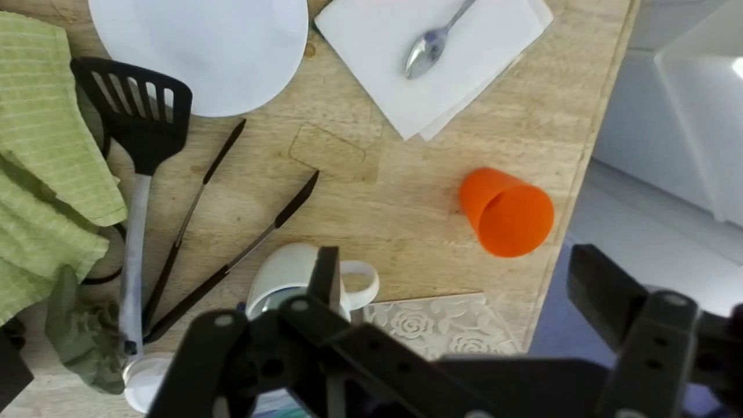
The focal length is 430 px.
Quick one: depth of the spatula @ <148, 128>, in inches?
About 15.1 in.
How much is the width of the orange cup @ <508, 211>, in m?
About 0.101 m.
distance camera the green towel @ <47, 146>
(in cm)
About 35.2 cm.
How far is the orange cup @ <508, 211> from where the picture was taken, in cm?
About 44.3 cm.
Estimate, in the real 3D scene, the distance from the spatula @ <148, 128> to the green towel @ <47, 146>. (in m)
About 0.077 m.
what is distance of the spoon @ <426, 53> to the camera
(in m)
About 0.393 m.
